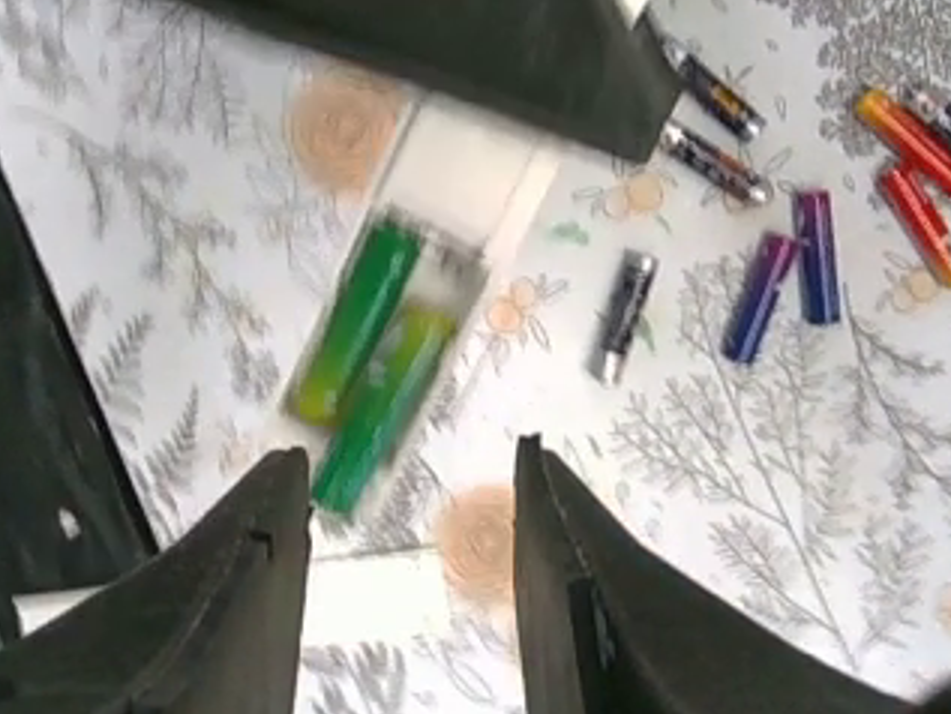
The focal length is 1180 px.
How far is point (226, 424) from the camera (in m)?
0.40
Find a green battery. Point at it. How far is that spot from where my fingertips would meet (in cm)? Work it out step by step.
Where the fingertips would meet: pixel (410, 471), depth: about 14.9 cm
Green battery: pixel (397, 379), depth: about 21.7 cm
Forward = object depth - fingertip depth = 21.7 - 14.9 = 6.8 cm
Right of the fingertips: about -0.3 cm
Down from the fingertips: about -0.8 cm
Distance = sqrt(forward^2 + right^2 + down^2) = sqrt(6.8^2 + (-0.3)^2 + (-0.8)^2) = 6.9 cm
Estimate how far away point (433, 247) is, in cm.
21.2
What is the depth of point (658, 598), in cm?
9.4
